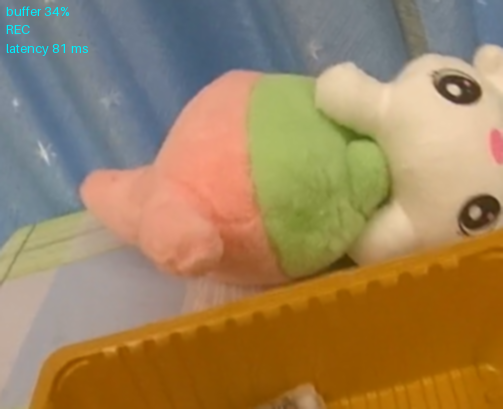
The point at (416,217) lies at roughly 0.328 meters from the camera.
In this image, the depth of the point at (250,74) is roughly 0.372 meters.
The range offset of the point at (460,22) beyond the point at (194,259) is 0.205 meters.
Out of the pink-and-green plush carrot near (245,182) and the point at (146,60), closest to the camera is the pink-and-green plush carrot near (245,182).
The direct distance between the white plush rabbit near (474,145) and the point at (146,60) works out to 0.372 meters.
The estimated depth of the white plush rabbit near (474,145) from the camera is 0.307 meters.
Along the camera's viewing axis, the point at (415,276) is 0.265 meters out.
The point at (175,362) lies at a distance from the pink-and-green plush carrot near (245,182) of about 0.106 meters.
